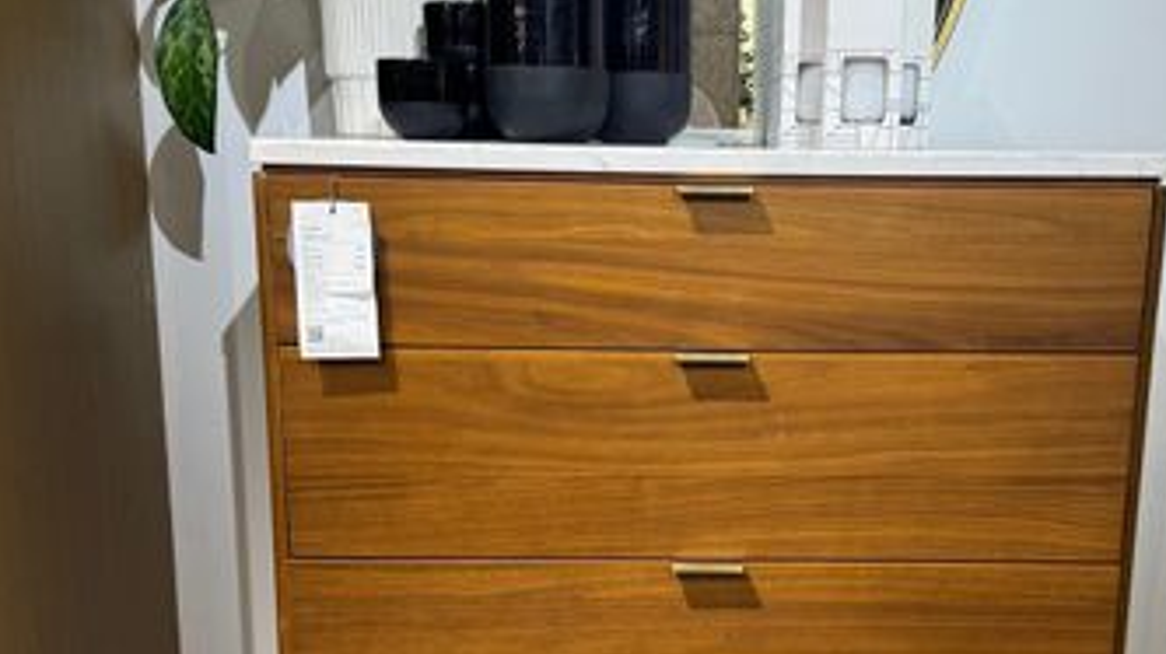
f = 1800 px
What's the depth to point column 509, row 487 (cm)? Round it.
Answer:
I'd say 183 cm.
Distance of the white ceramic planter seen at column 379, row 19 relative to point column 649, row 68 (cm)? Round it.
Answer:
Just about 31 cm.
I'm checking: the small black container seen at column 544, row 54 further than 100 cm from the camera?
Answer:
Yes
does the camera sit more than 400 cm from the white ceramic planter seen at column 379, row 19
Answer:
No
How far from the camera would you say the white price tag seen at column 334, row 281 is (cm)? Round it.
Answer:
The camera is 174 cm from the white price tag seen at column 334, row 281.
